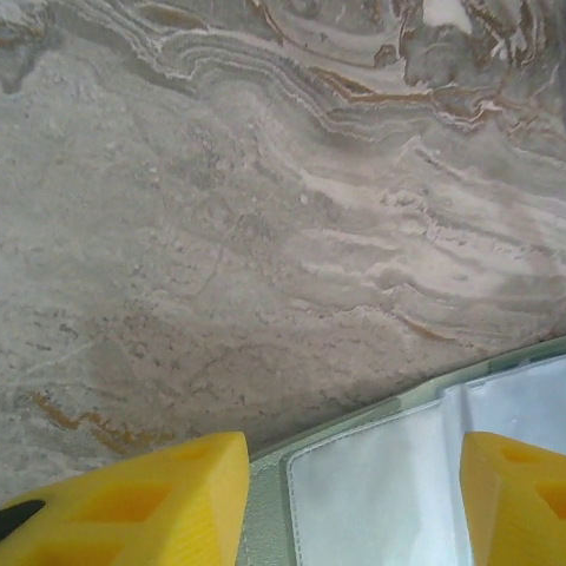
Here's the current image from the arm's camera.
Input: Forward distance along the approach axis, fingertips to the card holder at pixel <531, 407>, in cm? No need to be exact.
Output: 7 cm.
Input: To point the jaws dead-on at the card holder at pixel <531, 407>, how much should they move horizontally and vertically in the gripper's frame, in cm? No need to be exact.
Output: Right: 7 cm, down: 4 cm.
